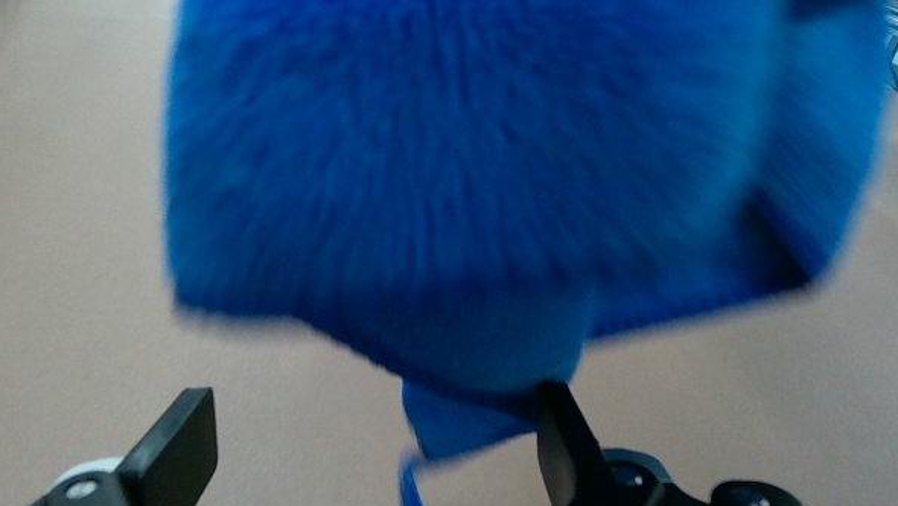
L/R of the towel @ (487, 66) w.r.t. gripper: right
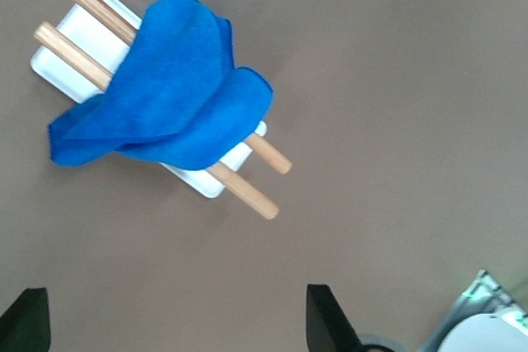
L/R of the towel @ (164, 88) w.r.t. gripper: left
